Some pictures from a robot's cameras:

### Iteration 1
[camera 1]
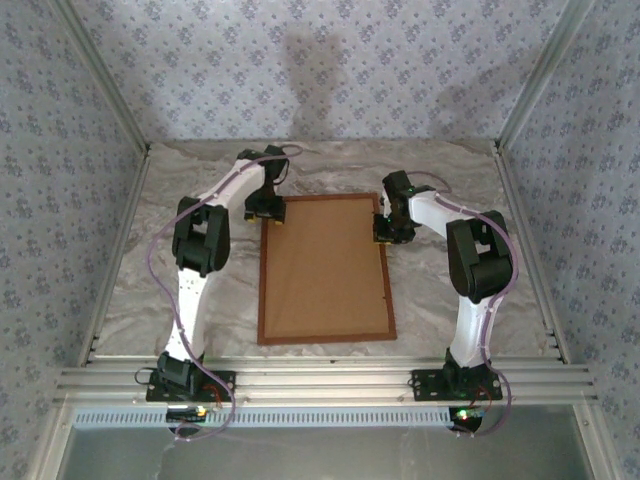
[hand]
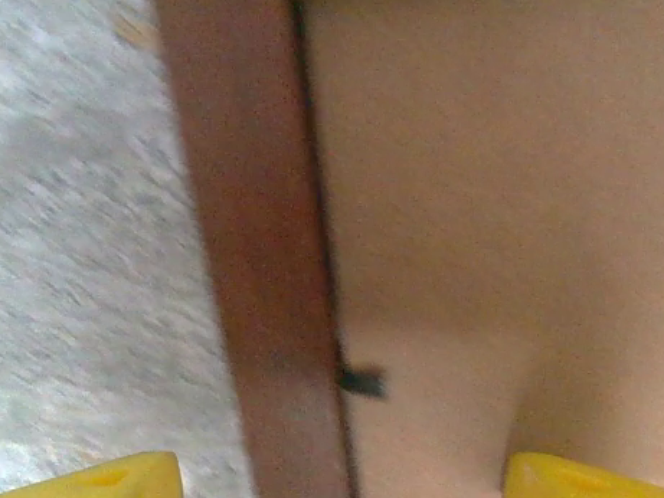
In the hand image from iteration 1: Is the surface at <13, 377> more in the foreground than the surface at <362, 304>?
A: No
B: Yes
A
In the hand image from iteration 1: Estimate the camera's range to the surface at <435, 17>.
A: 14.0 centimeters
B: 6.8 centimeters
B

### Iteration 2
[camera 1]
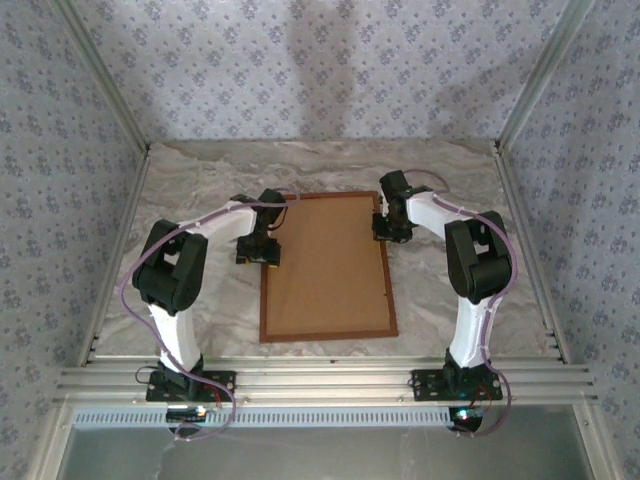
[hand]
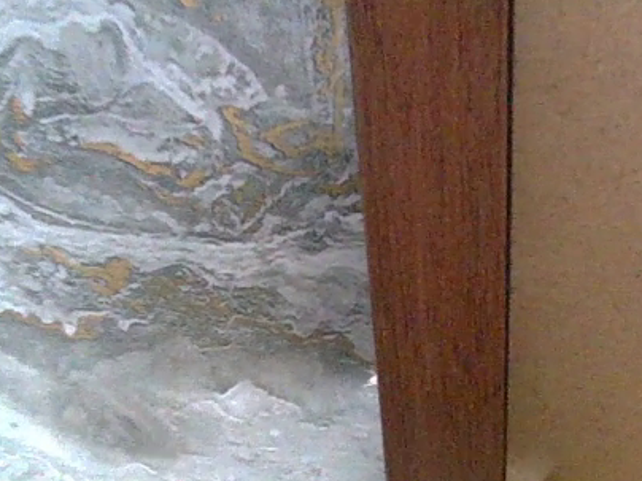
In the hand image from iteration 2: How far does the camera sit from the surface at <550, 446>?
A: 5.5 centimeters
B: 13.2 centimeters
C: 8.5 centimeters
C
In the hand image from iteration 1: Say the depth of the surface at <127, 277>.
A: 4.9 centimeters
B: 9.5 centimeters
B
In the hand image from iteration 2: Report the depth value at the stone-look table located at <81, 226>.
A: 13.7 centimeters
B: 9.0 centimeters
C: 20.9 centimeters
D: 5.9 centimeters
B
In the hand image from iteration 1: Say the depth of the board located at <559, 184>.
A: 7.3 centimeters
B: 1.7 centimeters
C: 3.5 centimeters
A
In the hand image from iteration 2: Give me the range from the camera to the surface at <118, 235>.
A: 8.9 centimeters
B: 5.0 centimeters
A
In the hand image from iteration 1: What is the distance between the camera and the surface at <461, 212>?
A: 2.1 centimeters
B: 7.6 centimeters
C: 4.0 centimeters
B
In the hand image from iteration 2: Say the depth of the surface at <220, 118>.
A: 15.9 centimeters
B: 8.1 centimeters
B
